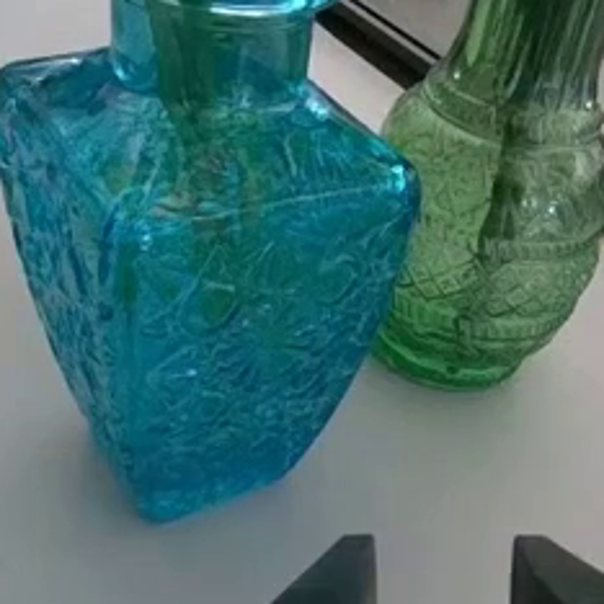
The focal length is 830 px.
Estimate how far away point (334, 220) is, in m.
0.15
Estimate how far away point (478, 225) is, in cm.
21.8
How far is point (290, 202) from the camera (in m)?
0.14
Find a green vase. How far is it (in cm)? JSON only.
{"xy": [496, 125], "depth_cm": 20.8}
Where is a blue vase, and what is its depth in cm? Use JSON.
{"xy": [215, 202], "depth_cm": 13.9}
